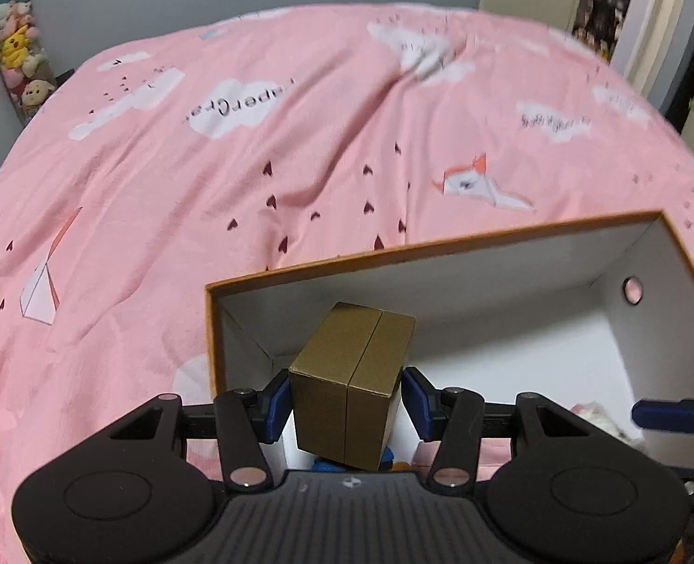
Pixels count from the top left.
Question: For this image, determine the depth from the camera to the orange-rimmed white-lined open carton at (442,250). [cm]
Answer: 16.5 cm

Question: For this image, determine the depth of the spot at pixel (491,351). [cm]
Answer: 24.7 cm

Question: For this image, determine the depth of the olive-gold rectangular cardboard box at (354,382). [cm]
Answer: 12.3 cm

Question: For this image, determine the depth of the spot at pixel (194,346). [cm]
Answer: 20.7 cm

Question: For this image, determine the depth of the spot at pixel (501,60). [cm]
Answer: 62.0 cm

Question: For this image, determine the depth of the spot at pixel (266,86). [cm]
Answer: 38.3 cm

